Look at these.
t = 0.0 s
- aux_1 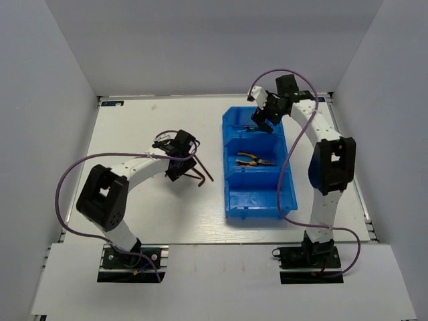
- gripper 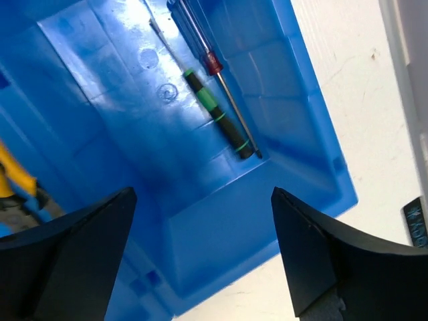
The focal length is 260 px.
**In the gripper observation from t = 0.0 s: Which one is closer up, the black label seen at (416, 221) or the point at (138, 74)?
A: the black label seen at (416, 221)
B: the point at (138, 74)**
B

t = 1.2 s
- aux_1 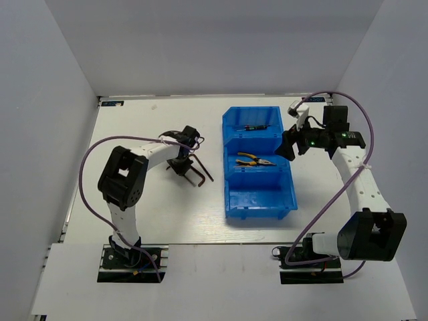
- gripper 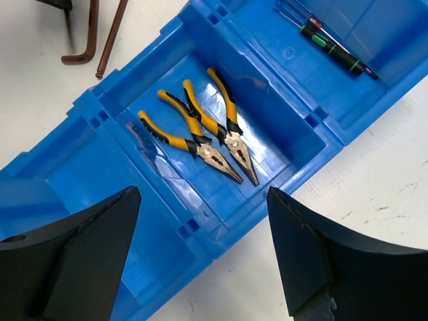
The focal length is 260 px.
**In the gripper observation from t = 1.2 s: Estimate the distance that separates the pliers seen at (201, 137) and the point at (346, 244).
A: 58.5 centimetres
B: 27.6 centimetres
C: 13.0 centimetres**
B

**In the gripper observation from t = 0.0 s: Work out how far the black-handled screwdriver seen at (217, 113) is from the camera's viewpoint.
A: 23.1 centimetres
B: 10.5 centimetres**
A

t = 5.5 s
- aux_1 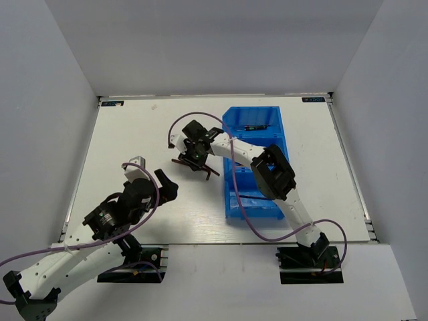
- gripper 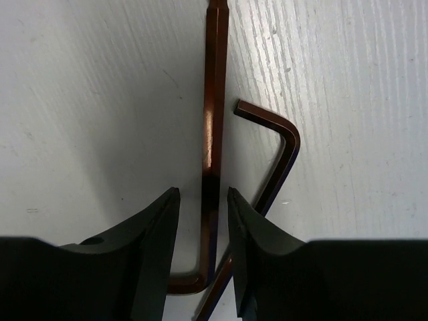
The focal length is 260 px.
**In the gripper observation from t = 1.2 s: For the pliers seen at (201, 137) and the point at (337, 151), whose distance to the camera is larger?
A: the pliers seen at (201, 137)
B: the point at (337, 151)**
A

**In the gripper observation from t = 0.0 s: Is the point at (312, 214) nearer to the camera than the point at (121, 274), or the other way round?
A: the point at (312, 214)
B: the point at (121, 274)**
A

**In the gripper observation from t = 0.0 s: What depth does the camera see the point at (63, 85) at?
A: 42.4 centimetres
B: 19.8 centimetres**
B

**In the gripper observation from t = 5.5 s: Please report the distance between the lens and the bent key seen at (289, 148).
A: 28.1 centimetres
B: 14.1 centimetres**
B

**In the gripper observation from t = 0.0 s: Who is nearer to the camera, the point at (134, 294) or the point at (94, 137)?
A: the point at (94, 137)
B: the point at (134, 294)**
B

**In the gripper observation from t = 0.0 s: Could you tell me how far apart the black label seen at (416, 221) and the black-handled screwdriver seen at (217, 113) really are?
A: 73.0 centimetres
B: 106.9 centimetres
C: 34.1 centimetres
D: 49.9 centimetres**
C

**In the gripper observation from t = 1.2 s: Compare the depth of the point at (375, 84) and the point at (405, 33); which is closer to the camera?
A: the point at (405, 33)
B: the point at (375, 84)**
A

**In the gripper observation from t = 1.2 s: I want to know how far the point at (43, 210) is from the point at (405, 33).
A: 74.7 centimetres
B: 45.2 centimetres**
B

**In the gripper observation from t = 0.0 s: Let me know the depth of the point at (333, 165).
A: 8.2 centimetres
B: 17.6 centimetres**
B

